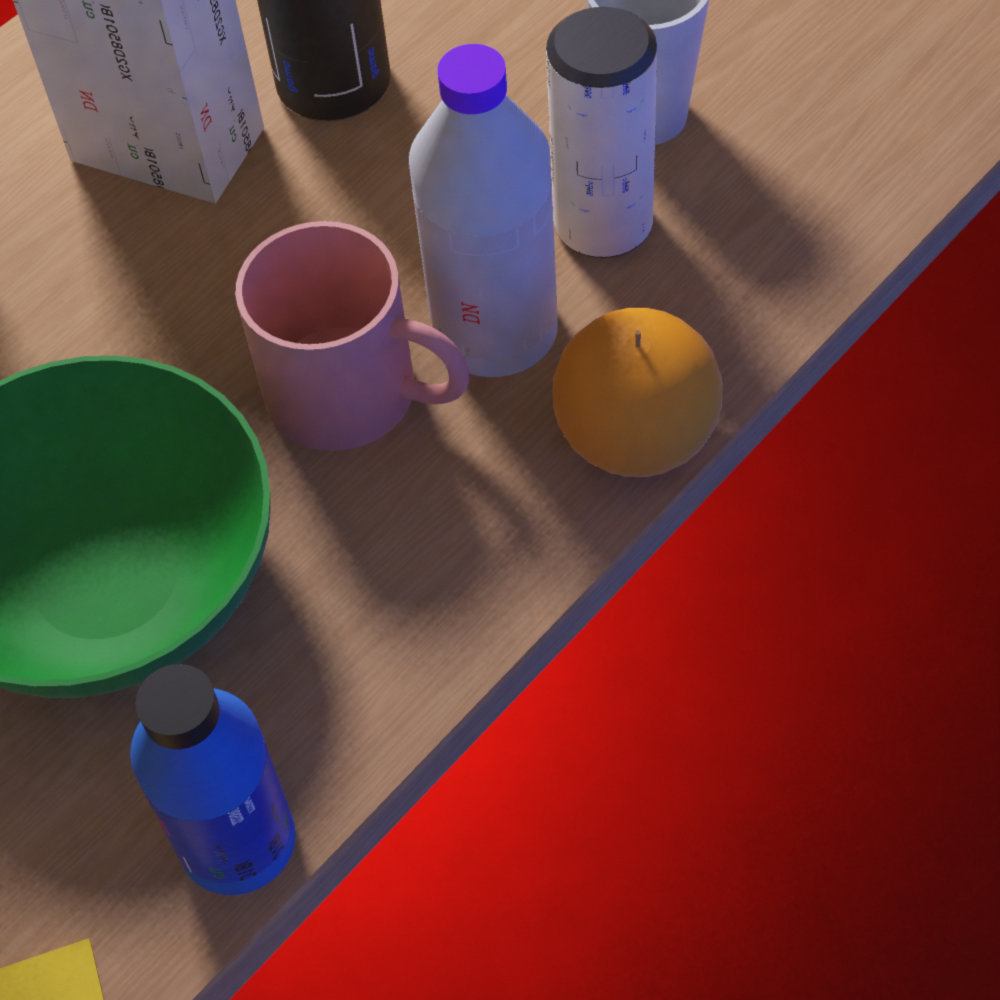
Question: Please compute the straight-line distance between point (657,233) and the can at (602,129). Measure in centimetres. Return JSON.
Answer: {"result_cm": 10.7}

Question: How far into the scene is point (631,144), counting from the camera (centimetres)? Return JSON.
Answer: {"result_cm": 93.2}

Question: I'd like the distance from the camera to the can at (602,129). Measure in centimetres. Return JSON.
Answer: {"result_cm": 91.7}

